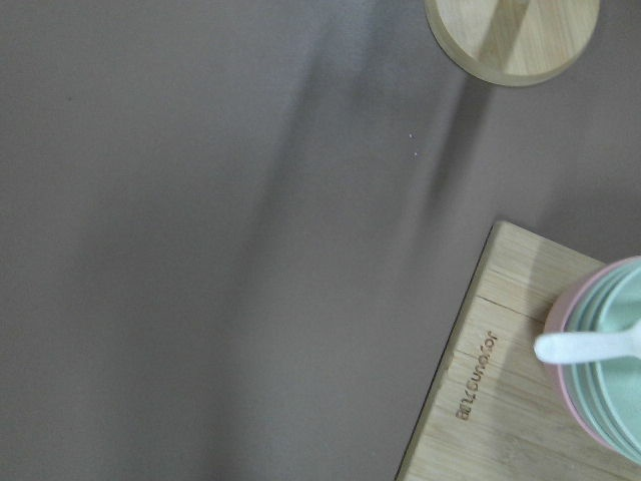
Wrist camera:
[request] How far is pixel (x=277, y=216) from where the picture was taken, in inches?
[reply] 14.0 inches
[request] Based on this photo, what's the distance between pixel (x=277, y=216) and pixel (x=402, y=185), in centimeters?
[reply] 10.1 centimeters
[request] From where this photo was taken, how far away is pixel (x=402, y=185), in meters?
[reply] 0.367 meters
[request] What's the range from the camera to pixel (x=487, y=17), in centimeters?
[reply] 36.9 centimeters
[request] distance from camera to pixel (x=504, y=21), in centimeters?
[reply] 37.0 centimeters
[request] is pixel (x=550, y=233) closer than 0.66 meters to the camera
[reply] Yes
